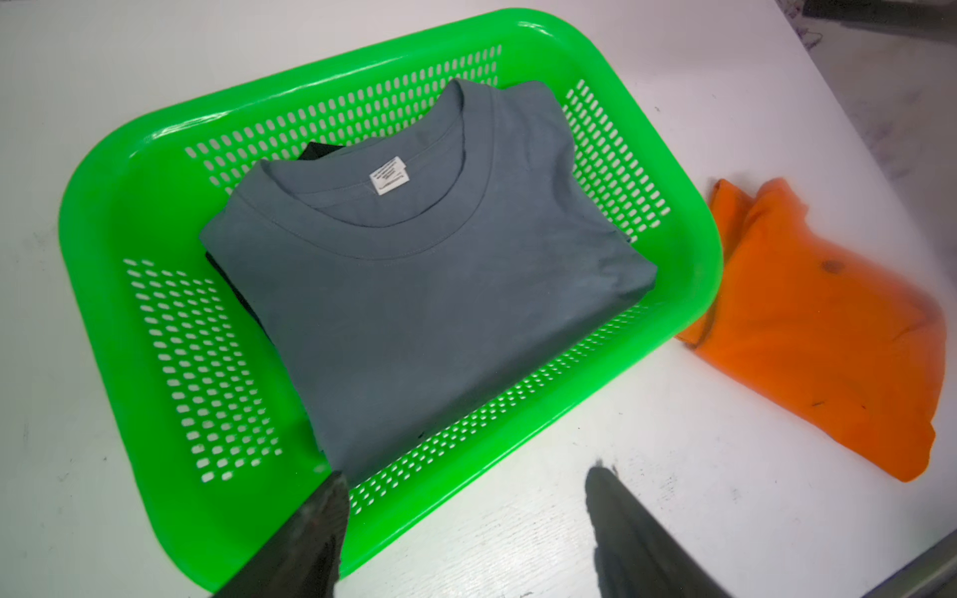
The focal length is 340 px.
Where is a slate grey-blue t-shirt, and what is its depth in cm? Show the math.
Location: (416, 293)
Endpoints: (274, 343), (572, 167)
Size in pixels = sqrt((572 - 274)**2 + (343 - 167)**2) = 346 px
Actual size ~ 26.3 cm
Depth = focal length * actual size / size in pixels = 340 * 26.3 / 346 = 25.8 cm
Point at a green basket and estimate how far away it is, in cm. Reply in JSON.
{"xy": [227, 462], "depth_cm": 18.7}
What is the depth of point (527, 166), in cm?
28.5
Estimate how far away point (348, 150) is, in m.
0.252
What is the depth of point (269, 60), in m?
0.331
